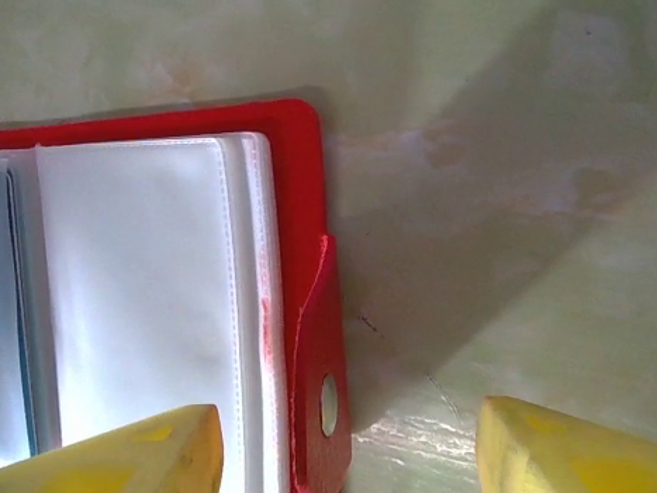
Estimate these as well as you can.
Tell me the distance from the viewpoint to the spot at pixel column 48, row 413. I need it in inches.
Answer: 6.2 inches or so.
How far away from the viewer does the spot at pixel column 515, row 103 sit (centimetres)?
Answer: I'd estimate 10.4 centimetres.
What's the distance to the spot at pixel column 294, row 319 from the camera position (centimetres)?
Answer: 12.6 centimetres or so.
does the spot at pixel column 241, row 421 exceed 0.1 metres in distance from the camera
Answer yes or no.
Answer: yes
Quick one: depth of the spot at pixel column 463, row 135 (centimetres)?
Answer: 10.9 centimetres.
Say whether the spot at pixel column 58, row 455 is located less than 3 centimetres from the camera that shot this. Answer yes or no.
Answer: no
